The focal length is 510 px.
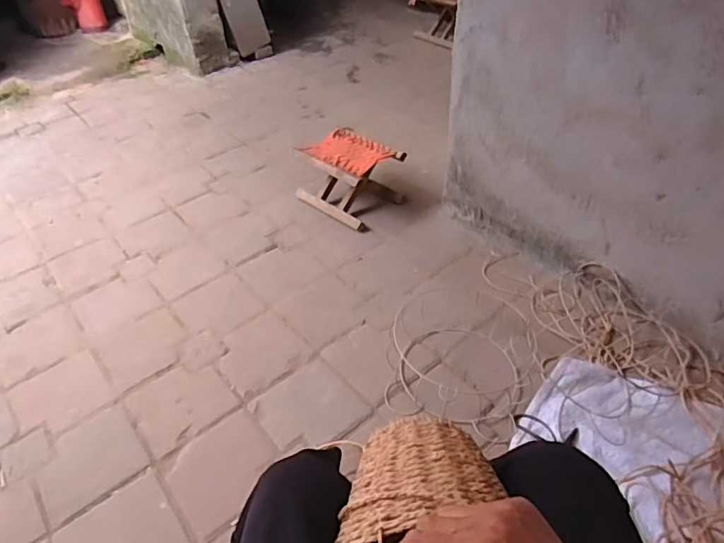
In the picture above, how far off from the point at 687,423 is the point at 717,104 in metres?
0.611

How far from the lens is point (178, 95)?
94.40 inches

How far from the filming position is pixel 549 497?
472mm

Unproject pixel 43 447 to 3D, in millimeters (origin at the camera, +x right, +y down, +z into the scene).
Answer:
(-663, 366, 1041)

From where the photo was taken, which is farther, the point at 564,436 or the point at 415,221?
the point at 415,221

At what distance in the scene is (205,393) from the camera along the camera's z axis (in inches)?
43.80

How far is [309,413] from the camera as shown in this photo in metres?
1.062

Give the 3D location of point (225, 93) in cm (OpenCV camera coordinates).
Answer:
(-65.1, -85.1, 238.1)

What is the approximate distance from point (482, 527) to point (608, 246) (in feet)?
3.558

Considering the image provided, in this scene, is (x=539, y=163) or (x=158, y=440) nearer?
(x=158, y=440)

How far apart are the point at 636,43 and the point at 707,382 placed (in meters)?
0.712

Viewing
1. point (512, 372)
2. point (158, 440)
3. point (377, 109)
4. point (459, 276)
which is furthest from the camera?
point (377, 109)

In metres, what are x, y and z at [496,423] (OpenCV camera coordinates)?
(0.277, 0.313, 1.060)

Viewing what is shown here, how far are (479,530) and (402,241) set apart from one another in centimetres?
123.2

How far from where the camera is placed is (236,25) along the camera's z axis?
259.0cm

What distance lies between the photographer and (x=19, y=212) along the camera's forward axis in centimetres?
168.5

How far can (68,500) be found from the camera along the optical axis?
37.81 inches

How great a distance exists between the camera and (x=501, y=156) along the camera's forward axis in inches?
52.79

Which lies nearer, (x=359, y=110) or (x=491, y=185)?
(x=491, y=185)

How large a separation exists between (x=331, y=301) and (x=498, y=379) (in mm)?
453

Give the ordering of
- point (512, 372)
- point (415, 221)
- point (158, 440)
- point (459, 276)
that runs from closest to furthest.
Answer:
1. point (158, 440)
2. point (512, 372)
3. point (459, 276)
4. point (415, 221)

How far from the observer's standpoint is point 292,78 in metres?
2.492

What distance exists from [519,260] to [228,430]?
90.6 cm
